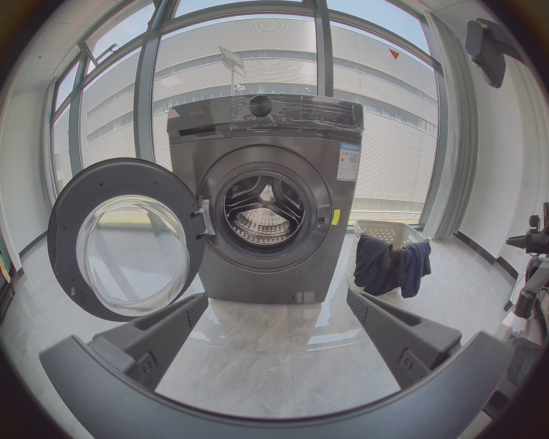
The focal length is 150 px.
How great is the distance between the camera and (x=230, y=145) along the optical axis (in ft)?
1.244

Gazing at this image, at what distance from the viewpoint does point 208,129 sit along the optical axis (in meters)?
0.355

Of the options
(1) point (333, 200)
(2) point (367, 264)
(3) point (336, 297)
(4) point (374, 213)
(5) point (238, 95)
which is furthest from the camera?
(4) point (374, 213)

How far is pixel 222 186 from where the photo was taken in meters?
0.434

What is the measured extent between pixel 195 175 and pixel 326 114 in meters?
0.417

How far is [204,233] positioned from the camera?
468 millimetres

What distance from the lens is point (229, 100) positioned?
0.328m

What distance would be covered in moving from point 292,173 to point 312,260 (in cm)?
32.3

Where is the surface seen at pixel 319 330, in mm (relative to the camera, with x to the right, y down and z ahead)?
(198, 486, 538)

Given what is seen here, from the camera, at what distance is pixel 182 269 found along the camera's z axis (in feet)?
1.091

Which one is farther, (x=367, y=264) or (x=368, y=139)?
(x=368, y=139)

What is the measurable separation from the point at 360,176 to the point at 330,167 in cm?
102.8

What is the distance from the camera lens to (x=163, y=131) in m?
0.987

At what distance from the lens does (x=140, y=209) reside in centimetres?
27.0

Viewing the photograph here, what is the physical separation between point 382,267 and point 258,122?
0.691 m

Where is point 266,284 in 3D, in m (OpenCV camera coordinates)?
(-0.030, 0.278, 0.595)

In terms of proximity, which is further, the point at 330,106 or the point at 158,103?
the point at 158,103

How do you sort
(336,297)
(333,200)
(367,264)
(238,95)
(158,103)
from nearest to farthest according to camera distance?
(238,95)
(333,200)
(367,264)
(336,297)
(158,103)

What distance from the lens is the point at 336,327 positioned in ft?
1.784

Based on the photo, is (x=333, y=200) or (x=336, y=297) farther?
(x=336, y=297)

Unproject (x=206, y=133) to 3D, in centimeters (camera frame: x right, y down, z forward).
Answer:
(-19.0, -24.1, 36.2)

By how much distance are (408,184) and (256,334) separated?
6.079 feet

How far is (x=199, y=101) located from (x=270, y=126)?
0.223 meters
